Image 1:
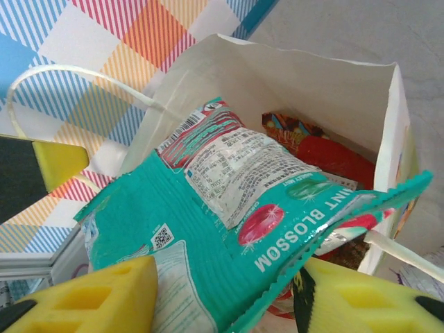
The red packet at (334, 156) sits 25.8 centimetres from the camera.
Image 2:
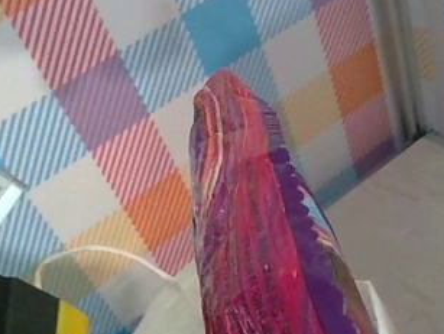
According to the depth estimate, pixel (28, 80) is 61.6 centimetres from the camera.
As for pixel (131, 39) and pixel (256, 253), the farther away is pixel (131, 39).
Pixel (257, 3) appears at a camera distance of 72.6 centimetres.
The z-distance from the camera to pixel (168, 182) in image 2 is 75.3 centimetres.
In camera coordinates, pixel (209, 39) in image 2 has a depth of 70.9 centimetres.
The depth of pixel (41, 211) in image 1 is 57.9 centimetres.
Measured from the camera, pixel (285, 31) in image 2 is 76.1 centimetres away.
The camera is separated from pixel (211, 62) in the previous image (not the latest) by 19.7 centimetres.
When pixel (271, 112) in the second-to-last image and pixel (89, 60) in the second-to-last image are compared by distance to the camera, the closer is pixel (271, 112) in the second-to-last image.
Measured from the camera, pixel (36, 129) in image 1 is 46.3 centimetres away.
